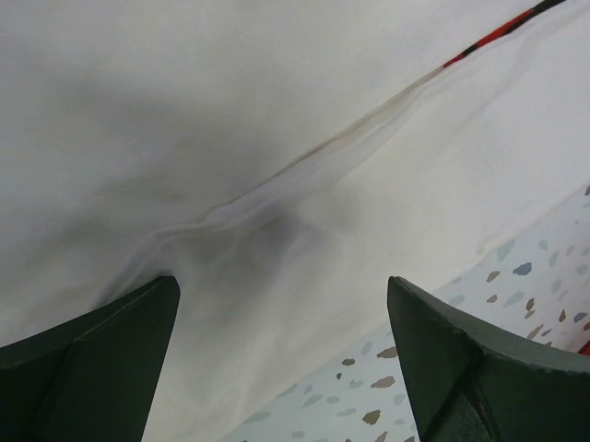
> How long would a straight line from the surface at column 394, row 204 to the surface at column 91, row 180 be in millimeters?
133 mm
> Does the surface at column 310, row 100 sit beyond the 100 mm mark from the camera?
Yes
> Need the closer of the surface at column 324, row 398 and the surface at column 91, row 180 to the camera.
The surface at column 91, row 180
> Does the surface at column 394, row 204 appear closer to the camera than the surface at column 320, row 360 in this picture?
Yes
> What's the camera's distance to the surface at column 515, row 272 in millimeters?
252 mm
> Tell me the distance from the viewpoint to the surface at column 332, row 355. Give it in millimeters.
219 mm
